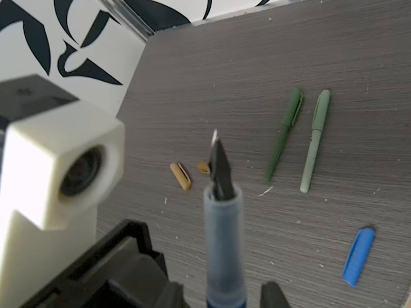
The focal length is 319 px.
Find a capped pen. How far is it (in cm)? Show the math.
Pixel: (283, 134)
Opposite edges: (268, 182), (300, 89)
Size in pixels = sqrt((300 - 268)^2 + (182 - 89)^2) = 98 px
Real size ≈ 13.8 cm
Distance from the camera = focal length * real size / size in pixels = 319 * 13.8 / 98 = 44.9 cm
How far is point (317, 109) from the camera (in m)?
0.45
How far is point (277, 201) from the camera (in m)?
0.43
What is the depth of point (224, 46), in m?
0.64
